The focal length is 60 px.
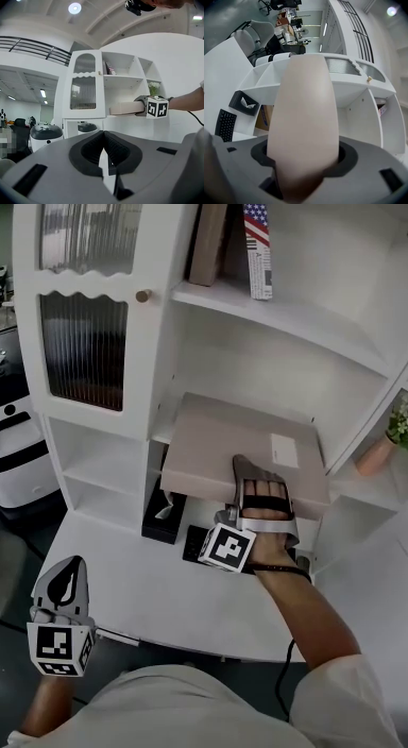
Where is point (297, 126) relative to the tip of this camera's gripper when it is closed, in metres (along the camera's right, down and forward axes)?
(0.003, -0.030, -0.048)

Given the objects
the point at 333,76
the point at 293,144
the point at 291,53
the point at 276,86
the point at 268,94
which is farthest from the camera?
the point at 291,53

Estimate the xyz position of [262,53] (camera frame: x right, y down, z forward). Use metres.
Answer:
(-1.104, -1.264, 1.075)

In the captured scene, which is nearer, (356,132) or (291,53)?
(356,132)

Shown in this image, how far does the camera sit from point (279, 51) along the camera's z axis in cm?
104.7

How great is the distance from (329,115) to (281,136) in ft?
0.181

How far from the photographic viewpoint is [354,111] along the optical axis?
0.982ft

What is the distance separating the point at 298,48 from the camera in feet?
4.272

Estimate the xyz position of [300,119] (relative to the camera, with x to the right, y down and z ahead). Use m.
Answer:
(-0.006, 0.018, 0.061)

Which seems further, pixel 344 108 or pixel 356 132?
pixel 344 108

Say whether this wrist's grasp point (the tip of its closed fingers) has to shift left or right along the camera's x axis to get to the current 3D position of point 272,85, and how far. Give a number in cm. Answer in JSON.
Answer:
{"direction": "left", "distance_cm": 14.3}

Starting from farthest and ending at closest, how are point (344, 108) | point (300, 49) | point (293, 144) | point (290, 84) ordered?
point (300, 49)
point (344, 108)
point (290, 84)
point (293, 144)

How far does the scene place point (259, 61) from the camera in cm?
80.4

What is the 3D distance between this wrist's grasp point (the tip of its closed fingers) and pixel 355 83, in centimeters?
26.6

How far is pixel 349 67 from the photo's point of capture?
261mm

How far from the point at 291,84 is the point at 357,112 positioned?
1.225ft

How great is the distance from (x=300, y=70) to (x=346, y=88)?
0.746 ft

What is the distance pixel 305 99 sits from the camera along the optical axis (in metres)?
0.070

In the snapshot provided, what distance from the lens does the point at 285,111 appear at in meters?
0.064

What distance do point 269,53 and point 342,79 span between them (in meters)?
1.887

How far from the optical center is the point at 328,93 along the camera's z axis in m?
0.075

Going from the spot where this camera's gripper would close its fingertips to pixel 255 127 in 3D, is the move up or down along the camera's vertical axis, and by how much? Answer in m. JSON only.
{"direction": "down", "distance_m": 0.437}

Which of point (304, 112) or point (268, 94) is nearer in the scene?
point (304, 112)

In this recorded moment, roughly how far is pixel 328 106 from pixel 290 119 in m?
0.044

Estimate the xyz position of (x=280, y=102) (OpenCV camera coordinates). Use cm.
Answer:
(-3.0, 0.1, 6.9)

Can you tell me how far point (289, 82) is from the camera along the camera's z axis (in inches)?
3.18

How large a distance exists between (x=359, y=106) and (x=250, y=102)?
71.8 centimetres
